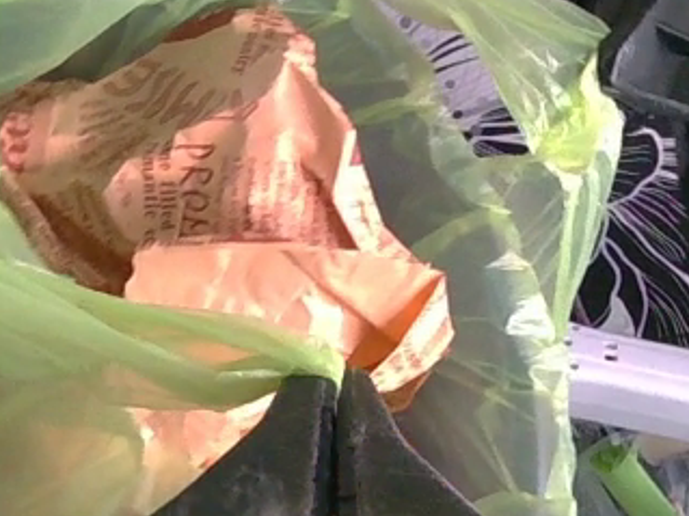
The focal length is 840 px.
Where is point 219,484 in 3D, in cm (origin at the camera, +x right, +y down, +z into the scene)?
(-1.3, 2.4, 8.8)

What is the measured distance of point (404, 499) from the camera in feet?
0.279

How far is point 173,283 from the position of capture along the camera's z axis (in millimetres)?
143

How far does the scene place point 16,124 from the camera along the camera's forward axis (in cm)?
17.8

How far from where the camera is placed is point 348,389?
12.5 centimetres

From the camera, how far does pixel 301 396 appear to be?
4.72 inches

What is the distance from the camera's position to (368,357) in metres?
0.155

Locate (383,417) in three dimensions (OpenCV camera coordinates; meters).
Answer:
(0.005, 0.022, 0.114)

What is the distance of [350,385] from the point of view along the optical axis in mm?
128

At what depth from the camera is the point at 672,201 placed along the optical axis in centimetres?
82.1

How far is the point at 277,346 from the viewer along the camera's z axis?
0.129m
